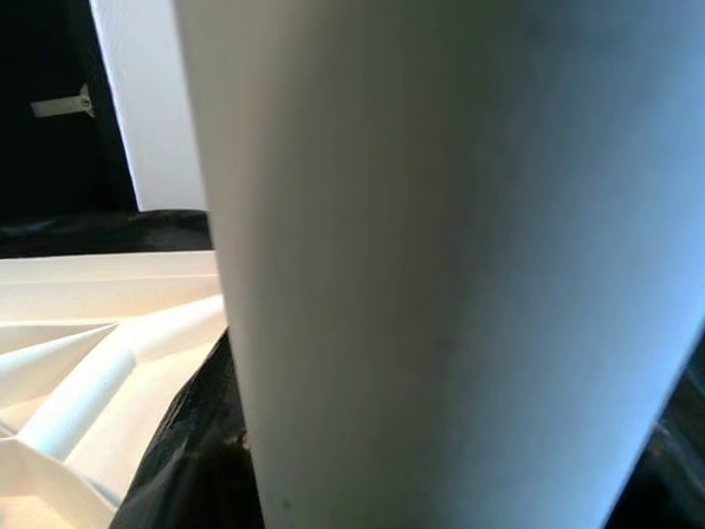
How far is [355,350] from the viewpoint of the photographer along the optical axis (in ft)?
0.165

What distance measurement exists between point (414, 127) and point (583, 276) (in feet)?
0.073

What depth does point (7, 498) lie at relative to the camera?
0.257 m

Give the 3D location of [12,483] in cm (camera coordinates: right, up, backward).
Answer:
(-18.5, -11.9, -26.3)

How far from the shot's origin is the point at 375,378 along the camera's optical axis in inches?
2.03

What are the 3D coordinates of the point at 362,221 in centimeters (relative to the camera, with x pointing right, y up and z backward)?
(0.1, 0.4, -4.4)

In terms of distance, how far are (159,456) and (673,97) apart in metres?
0.068

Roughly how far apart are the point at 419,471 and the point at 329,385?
16 mm

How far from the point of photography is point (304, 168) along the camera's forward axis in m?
0.043

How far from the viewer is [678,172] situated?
0.043 m

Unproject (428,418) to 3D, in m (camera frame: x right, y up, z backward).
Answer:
(0.008, -0.017, -0.053)

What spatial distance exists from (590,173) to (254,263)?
33 millimetres

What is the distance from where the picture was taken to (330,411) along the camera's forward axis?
2.16 inches

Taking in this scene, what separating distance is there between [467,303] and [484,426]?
0.016m

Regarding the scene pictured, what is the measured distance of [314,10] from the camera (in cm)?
3.7

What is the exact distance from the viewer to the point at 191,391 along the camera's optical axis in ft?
0.226

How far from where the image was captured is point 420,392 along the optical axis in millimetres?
52
